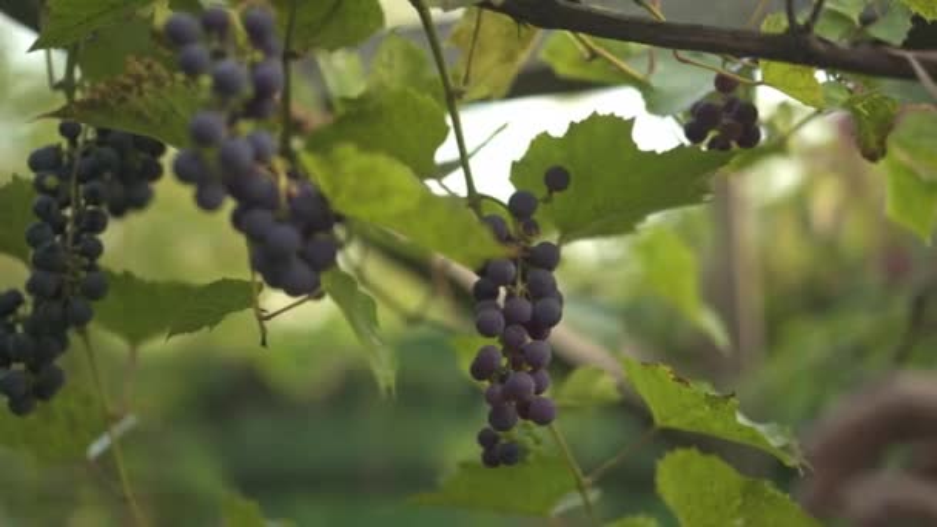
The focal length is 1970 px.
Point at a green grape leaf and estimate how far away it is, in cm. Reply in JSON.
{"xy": [612, 177], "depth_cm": 98.0}
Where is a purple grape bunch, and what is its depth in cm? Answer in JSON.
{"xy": [517, 324], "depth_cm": 88.6}
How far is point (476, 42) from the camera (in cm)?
114.2
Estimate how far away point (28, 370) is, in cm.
102.8
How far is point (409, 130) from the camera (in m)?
0.879
